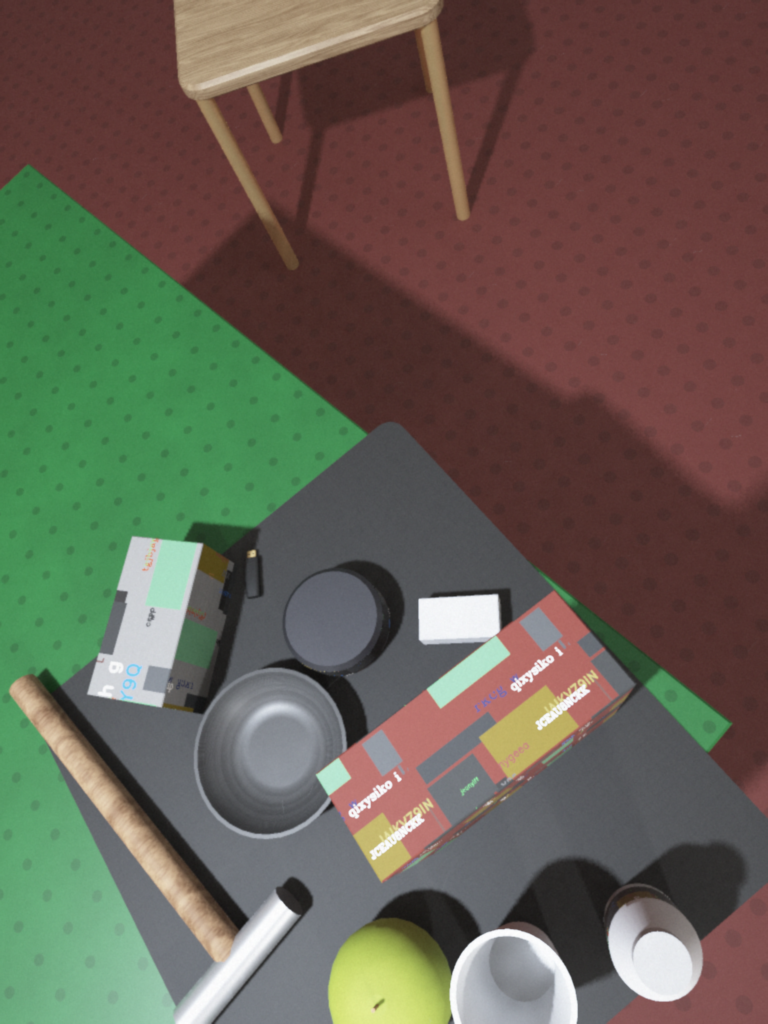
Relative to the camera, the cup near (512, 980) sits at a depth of 49.8cm.
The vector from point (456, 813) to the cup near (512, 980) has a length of 22.1cm.
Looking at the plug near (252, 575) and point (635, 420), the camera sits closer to the plug near (252, 575).
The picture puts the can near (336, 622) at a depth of 58.2cm.
